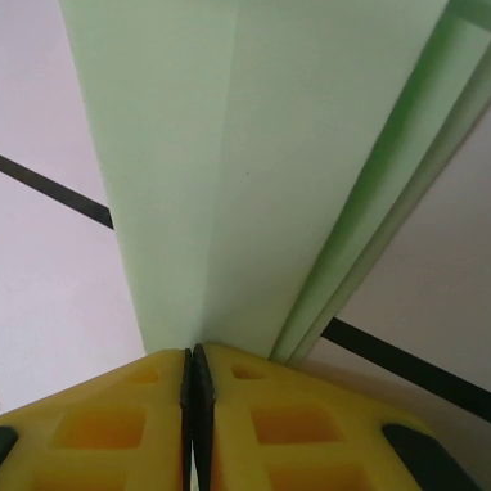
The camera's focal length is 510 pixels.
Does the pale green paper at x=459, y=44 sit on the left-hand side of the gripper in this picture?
No
